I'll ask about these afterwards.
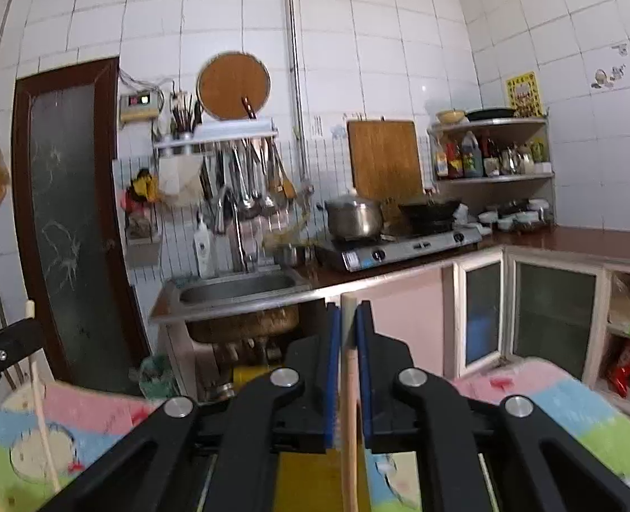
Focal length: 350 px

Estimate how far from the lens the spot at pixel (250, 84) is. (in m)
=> 1.54
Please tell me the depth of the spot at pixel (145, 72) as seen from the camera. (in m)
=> 1.39
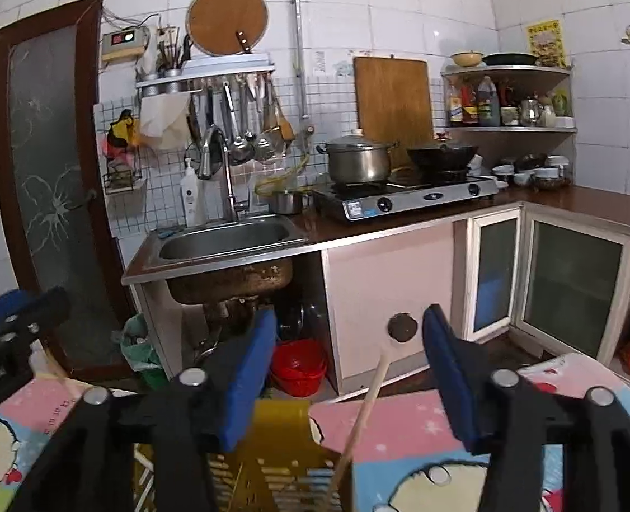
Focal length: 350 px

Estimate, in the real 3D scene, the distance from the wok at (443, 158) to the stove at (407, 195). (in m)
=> 0.27
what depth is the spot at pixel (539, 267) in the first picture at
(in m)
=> 1.29
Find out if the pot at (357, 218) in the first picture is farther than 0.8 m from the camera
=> yes
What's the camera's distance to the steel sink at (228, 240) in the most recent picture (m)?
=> 1.20
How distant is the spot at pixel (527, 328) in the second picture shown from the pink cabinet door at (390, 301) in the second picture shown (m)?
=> 0.74
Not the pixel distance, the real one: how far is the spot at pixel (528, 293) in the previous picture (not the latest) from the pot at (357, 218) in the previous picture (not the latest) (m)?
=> 0.89
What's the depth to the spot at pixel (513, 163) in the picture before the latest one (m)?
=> 1.64
